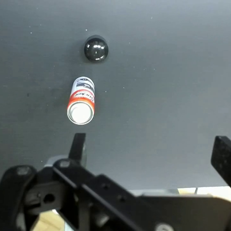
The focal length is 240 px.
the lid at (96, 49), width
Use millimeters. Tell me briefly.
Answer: The true width of the lid at (96, 49) is 51 millimeters.
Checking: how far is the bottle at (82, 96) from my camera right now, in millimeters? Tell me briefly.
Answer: In camera coordinates, the bottle at (82, 96) has a depth of 460 millimeters.
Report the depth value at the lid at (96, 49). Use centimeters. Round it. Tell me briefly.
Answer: In camera coordinates, the lid at (96, 49) has a depth of 49 centimeters.
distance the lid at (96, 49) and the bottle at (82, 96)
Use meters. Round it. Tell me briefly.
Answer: Measured point to point, the lid at (96, 49) and the bottle at (82, 96) are 0.11 meters apart.
